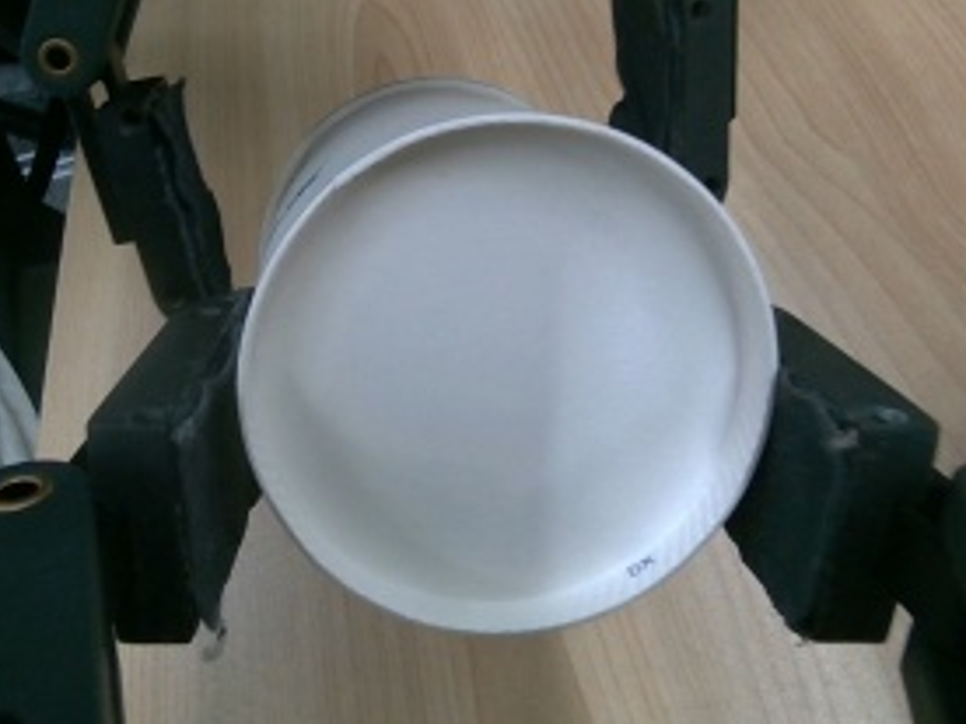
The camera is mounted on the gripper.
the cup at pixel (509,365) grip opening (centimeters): 5
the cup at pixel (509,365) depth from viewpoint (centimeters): 8
